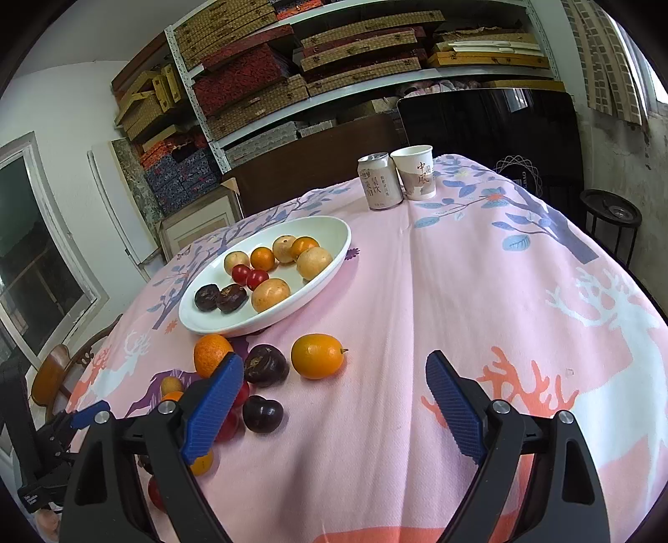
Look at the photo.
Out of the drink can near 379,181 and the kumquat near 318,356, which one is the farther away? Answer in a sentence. Of the drink can near 379,181 and the kumquat near 318,356, the one sitting further away is the drink can.
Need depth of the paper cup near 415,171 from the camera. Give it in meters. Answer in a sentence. From the lens, the paper cup near 415,171 is about 0.366 m away.
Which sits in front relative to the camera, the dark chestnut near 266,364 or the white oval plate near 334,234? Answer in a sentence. Of the dark chestnut near 266,364 and the white oval plate near 334,234, the camera is closer to the dark chestnut.
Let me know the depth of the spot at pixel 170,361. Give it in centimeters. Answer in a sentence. Along the camera's viewing axis, the spot at pixel 170,361 is 27.7 cm out.
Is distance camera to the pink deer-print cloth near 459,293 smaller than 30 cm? Yes.
